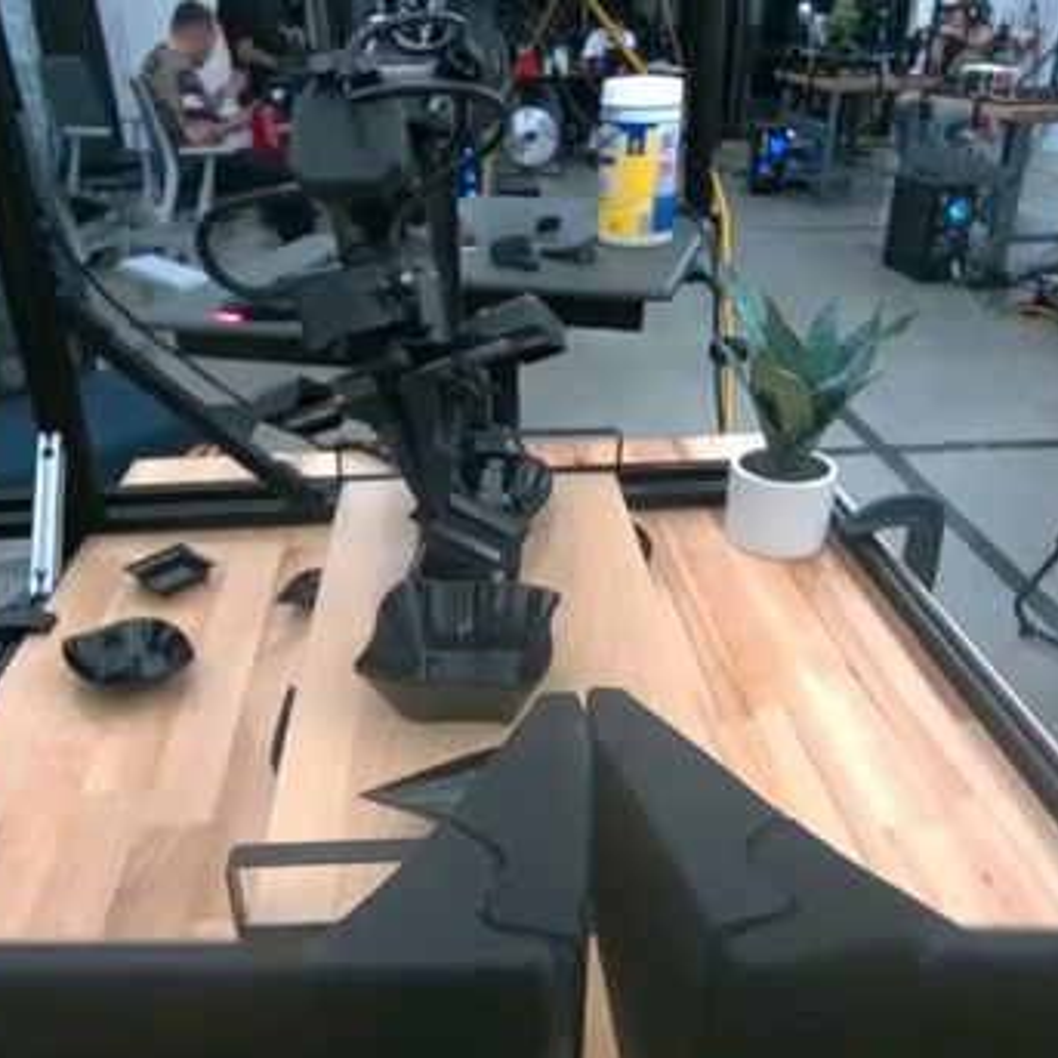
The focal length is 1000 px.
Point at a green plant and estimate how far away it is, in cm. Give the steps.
Position in the image: (803, 374)
Endpoints: (775, 480), (812, 321)
Size in the image = √((812 − 775)² + (480 − 321)²) = 163 px
Actual size ≈ 14.5 cm
Distance = focal length × actual size / size in the image = 1000 × 14.5 / 163 = 89.0 cm
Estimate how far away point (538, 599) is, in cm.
49.8
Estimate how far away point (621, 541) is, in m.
0.632
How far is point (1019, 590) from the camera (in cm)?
245.3
